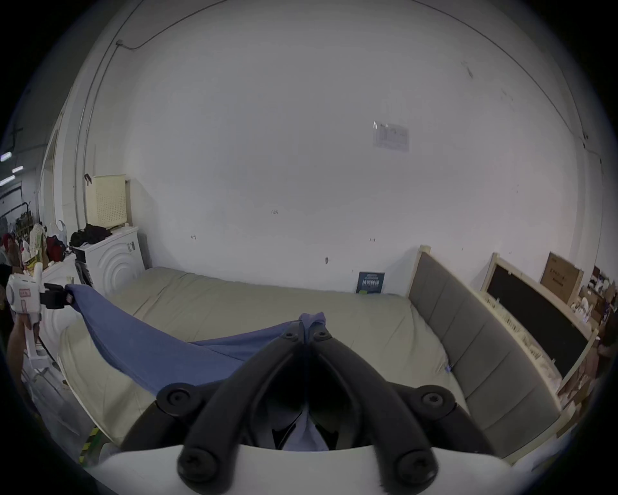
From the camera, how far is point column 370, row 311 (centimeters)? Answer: I'd estimate 93.4 cm.
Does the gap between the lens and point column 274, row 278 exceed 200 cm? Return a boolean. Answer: False
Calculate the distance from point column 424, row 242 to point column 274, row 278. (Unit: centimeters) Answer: I get 103.6 cm.
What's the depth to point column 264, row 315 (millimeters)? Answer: Close to 880 mm.
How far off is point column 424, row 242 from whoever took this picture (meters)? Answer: 1.052 m from the camera.
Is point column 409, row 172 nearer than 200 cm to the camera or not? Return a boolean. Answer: True
